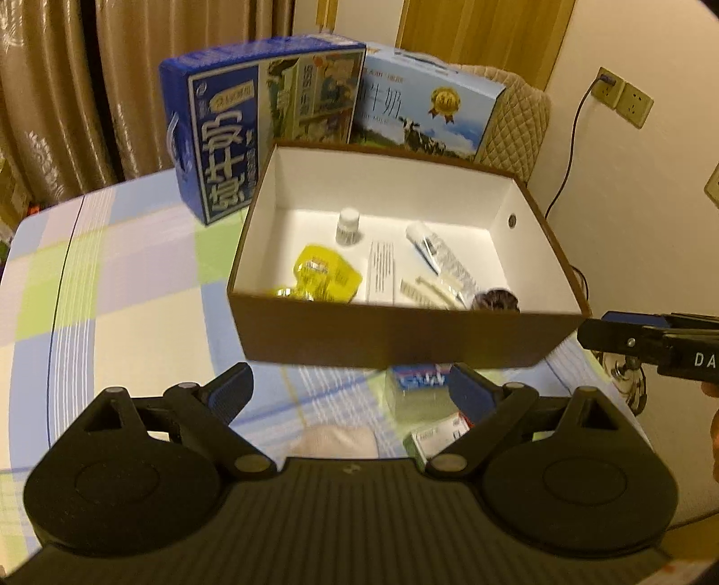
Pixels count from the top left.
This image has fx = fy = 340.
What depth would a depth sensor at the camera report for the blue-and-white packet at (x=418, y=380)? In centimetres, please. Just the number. 29.6
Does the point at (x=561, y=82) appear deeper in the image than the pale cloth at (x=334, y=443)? yes
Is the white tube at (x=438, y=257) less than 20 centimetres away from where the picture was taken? no
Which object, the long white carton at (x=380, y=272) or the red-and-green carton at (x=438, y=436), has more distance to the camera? long white carton
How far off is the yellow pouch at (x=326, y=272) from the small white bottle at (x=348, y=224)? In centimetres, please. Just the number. 7.4
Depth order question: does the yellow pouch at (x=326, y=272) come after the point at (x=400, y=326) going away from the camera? yes
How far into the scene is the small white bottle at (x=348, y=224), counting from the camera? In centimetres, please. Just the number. 41.7
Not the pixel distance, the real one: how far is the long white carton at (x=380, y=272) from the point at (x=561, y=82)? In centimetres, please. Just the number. 81.6
